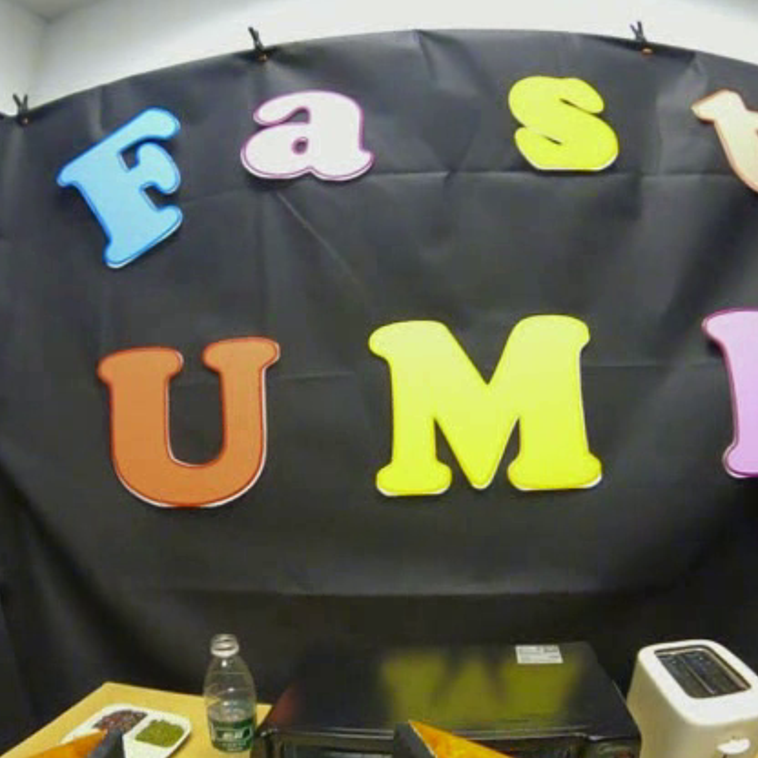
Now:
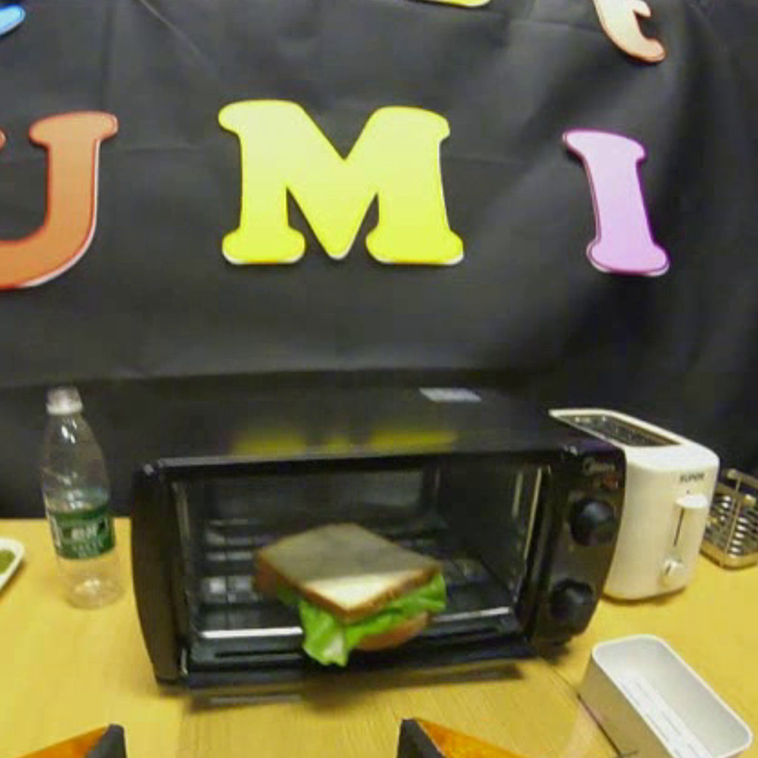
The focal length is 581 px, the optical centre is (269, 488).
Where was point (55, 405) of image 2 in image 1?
[218, 648]
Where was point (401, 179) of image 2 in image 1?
[542, 400]
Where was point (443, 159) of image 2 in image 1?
[583, 371]
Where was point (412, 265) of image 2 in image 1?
[552, 490]
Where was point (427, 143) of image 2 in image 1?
[567, 355]
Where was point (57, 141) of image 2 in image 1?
[227, 367]
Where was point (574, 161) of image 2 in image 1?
[715, 353]
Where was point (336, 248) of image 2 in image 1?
[479, 479]
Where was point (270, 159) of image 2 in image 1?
[418, 388]
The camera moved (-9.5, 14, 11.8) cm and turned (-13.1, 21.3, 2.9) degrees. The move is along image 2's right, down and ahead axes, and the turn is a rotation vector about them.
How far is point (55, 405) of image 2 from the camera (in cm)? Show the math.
In image 1: (218, 648)
Lens distortion: too large to triangulate
Depth by eye ≈ 47.1 cm
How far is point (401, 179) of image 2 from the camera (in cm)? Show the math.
In image 1: (542, 400)
Lens distortion: too large to triangulate
Depth by eye ≈ 67.3 cm
